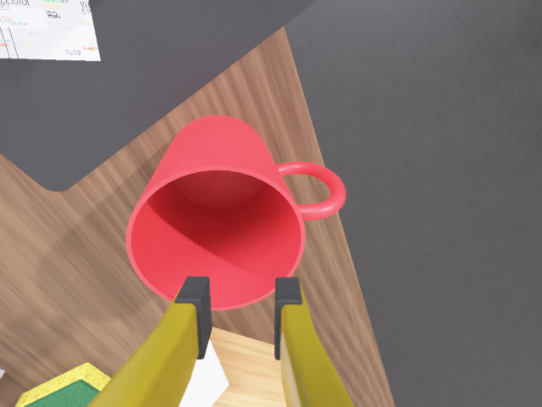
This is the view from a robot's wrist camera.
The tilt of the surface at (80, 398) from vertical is 90°.
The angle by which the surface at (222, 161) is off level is 89°.
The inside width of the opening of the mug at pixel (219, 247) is 9.1 centimetres.
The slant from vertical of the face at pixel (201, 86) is 84°.
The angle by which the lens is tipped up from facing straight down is 30°.
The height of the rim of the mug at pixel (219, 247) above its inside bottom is 11.6 centimetres.
